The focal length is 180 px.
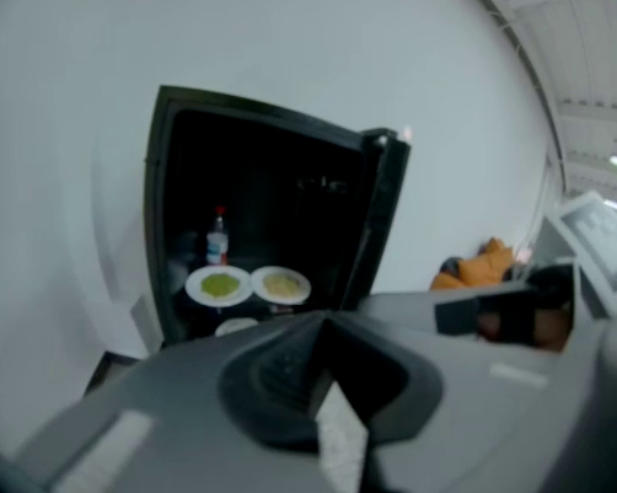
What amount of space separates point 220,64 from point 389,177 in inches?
24.90

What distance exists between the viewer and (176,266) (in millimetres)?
323

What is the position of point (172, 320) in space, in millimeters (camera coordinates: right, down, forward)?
(-259, 146, 311)

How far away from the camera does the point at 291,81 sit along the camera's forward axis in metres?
0.478

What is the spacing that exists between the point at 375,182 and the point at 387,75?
659 millimetres

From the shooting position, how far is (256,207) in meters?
0.584

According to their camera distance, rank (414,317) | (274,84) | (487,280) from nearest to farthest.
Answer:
(414,317) < (274,84) < (487,280)

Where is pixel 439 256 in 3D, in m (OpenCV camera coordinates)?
(0.829, 0.083, 1.024)

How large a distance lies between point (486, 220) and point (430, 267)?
26.97 inches

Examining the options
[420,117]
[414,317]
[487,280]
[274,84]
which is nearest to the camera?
[414,317]

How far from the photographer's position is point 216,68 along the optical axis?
40.1cm

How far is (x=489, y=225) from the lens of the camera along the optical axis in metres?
1.116

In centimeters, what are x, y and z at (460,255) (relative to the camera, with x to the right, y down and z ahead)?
(109.4, 9.3, 110.7)

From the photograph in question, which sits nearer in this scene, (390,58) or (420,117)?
(390,58)

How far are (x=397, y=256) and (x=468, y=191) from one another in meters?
0.669

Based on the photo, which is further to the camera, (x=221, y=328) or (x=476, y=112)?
(x=476, y=112)

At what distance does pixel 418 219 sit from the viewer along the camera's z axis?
0.852 meters

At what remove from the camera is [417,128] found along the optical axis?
65.1 cm

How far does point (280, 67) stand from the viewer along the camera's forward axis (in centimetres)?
44.8

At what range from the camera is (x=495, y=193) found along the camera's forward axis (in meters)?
0.999

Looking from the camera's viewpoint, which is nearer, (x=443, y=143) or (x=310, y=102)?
(x=310, y=102)

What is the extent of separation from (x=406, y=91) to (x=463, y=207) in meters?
0.802

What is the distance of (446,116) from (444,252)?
0.823 metres
